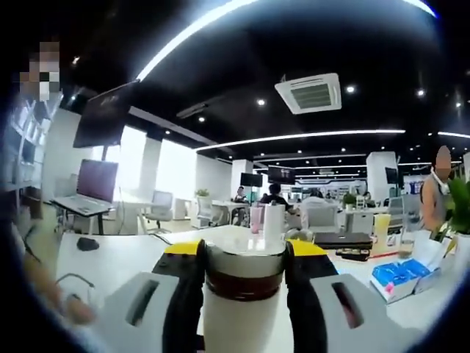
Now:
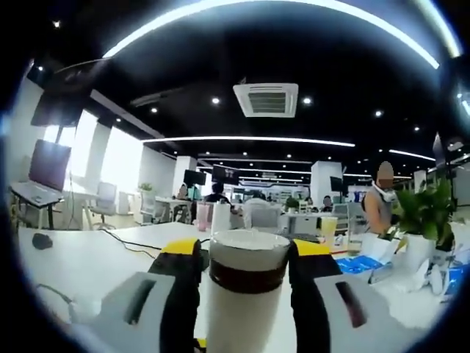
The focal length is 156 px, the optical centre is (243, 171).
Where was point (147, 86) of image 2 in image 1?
[189, 98]
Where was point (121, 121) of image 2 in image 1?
[171, 133]
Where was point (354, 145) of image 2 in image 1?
[404, 131]
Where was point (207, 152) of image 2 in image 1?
[262, 154]
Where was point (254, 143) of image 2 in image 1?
[306, 139]
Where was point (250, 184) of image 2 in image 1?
[309, 182]
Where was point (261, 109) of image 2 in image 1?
[307, 105]
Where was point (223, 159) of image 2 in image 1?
[278, 159]
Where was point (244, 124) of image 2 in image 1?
[293, 122]
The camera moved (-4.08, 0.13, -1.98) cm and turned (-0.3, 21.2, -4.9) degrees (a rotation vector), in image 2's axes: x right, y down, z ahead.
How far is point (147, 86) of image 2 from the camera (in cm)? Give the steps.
Match in image 1: (189, 98)
Lens distortion: too large to triangulate
Depth ≈ 242.4 cm
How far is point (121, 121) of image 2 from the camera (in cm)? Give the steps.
Match in image 1: (171, 133)
Lens distortion: too large to triangulate
Depth ≈ 348.1 cm
